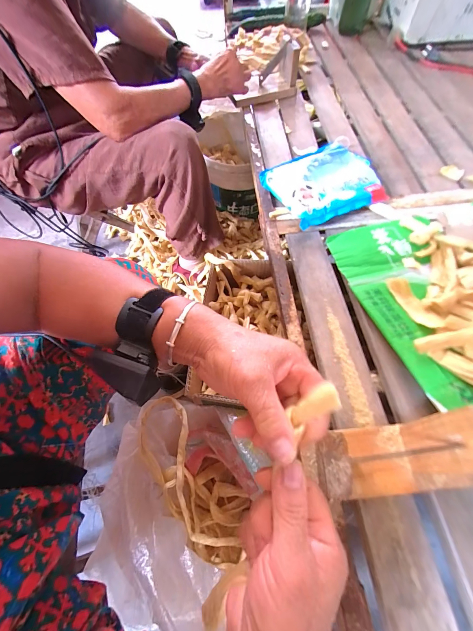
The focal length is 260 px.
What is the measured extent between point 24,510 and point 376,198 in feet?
2.097

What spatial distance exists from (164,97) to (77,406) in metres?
0.521

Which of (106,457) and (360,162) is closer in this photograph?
(360,162)

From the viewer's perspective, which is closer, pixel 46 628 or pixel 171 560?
pixel 46 628

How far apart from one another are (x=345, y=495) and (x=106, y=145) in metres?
0.633

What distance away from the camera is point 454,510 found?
10.08 inches

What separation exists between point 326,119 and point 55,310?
674 mm

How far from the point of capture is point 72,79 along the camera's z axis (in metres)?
0.381

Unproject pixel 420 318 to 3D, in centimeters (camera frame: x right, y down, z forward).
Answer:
(24.2, 0.4, 33.7)

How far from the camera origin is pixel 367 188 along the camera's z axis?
1.483 ft

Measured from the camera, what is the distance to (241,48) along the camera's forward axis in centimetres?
69.9

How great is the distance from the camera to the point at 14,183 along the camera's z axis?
1.806 ft

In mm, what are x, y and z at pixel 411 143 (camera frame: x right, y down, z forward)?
(364, -358, 535)

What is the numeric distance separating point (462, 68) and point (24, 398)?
1.137m

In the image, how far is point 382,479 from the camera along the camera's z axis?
0.811ft

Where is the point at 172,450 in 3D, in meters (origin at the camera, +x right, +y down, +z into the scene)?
(-0.122, 0.256, 0.487)

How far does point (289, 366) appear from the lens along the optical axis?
197 mm

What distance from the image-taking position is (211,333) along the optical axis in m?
0.212

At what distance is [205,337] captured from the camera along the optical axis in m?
0.212

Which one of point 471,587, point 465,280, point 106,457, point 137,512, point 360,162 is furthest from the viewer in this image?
point 106,457

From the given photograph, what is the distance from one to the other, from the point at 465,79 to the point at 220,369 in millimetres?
944

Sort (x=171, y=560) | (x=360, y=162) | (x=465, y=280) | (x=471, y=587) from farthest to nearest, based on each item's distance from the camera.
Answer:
(x=360, y=162), (x=171, y=560), (x=465, y=280), (x=471, y=587)
